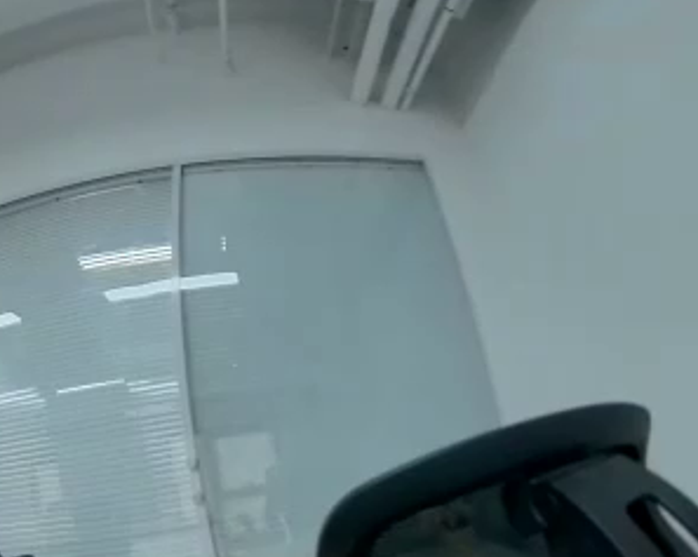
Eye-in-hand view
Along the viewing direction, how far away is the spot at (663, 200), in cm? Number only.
83
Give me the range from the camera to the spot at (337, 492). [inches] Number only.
37
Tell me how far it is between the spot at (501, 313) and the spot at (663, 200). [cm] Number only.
71
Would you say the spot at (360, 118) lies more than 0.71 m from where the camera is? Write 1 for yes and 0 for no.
1
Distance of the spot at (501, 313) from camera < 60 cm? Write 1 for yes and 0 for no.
0
